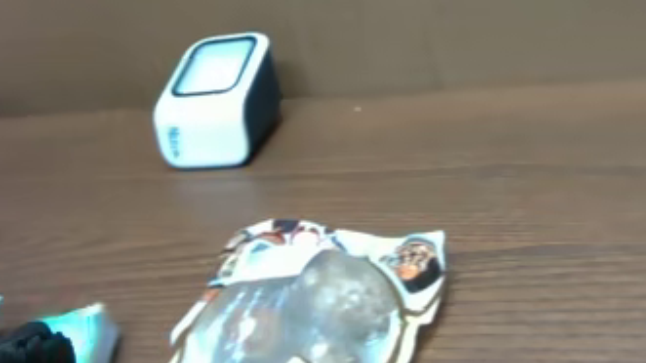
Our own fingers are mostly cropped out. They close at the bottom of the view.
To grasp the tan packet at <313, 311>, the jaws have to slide left.
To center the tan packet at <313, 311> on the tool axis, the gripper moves 5 centimetres left and 16 centimetres down.
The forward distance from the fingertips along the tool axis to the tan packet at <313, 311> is 19 centimetres.
